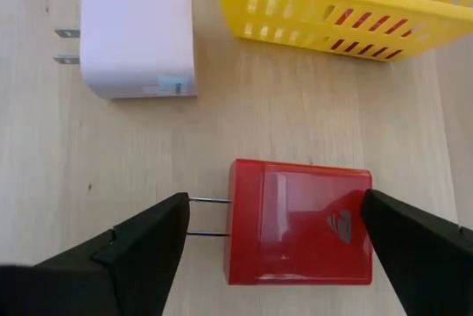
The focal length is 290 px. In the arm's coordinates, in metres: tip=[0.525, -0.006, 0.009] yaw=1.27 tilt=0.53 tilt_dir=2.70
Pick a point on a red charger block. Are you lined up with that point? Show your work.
Red charger block: pixel (298, 242)
Spot straight below the gripper: (280, 204)
Gap right in the image ≈ 0.005 m
Gap up in the image ≈ -0.013 m
Image right, in the arm's axes = (cos(yaw), sin(yaw)) = (cos(1.27), sin(1.27)) = (0.296, 0.955)
Image up, in the arm's axes = (-sin(yaw), cos(yaw)) = (-0.955, 0.296)
Move = gap right × image right + gap up × image up = 0.005 × (0.296, 0.955) + (-0.013) × (-0.955, 0.296) = (0.014, 0.001) m
New position = tip + move = (0.525, -0.006) + (0.014, 0.001) = (0.539, -0.005) m
Length of the move = √(0.014² + 0.001²) = 0.014 m
Lined up (within 0.02 m)? 0.014 < 0.02, so yes
